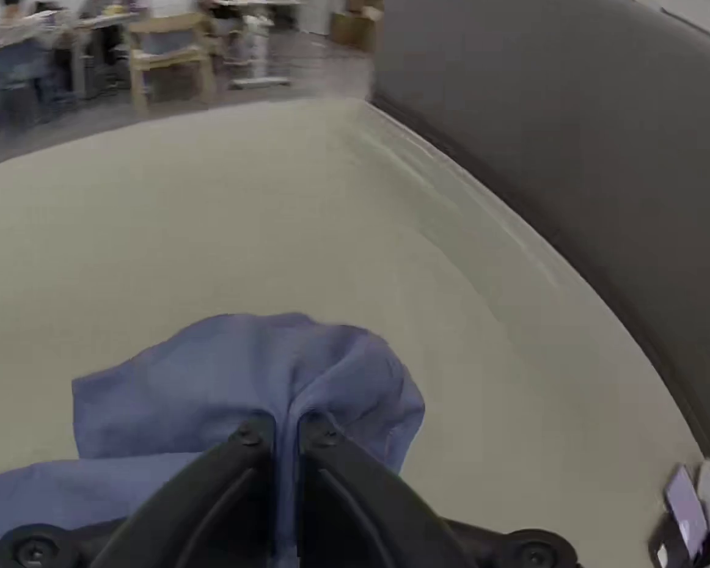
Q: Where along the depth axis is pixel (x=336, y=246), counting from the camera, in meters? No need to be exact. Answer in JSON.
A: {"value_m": 0.6}
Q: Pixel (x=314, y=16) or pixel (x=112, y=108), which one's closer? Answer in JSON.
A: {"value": "pixel (x=112, y=108)"}
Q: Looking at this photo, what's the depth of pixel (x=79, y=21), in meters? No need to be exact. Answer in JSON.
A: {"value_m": 1.7}
